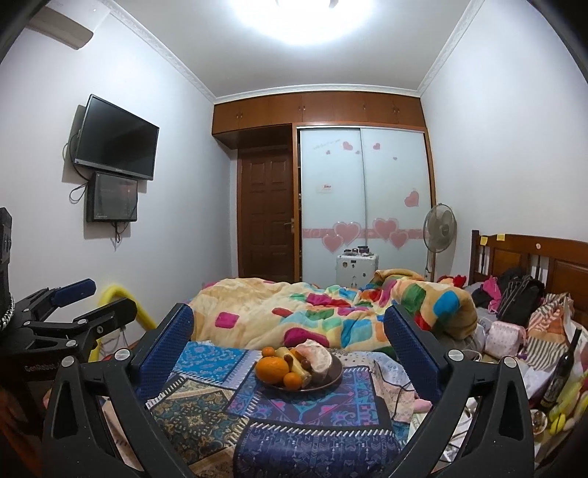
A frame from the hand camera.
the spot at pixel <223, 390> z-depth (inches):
15.2
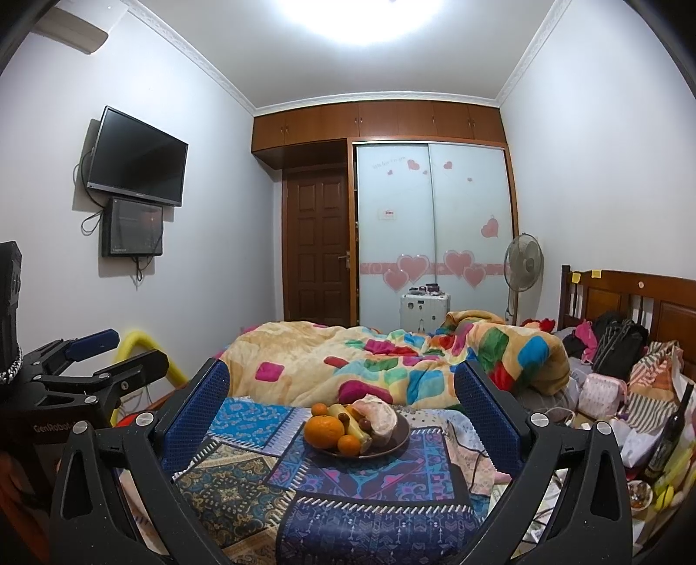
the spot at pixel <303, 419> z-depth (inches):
20.3
